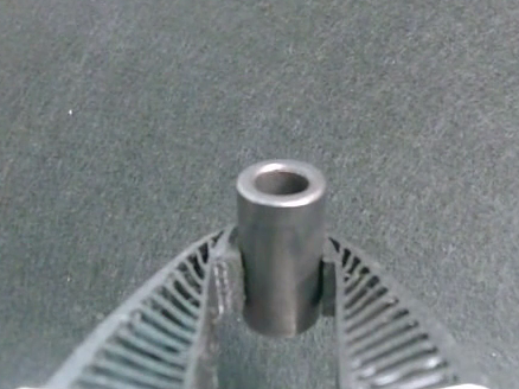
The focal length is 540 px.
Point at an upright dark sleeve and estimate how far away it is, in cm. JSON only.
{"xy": [281, 227], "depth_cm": 11.2}
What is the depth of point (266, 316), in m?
0.126
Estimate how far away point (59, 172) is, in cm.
22.3
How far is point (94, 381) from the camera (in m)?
0.083
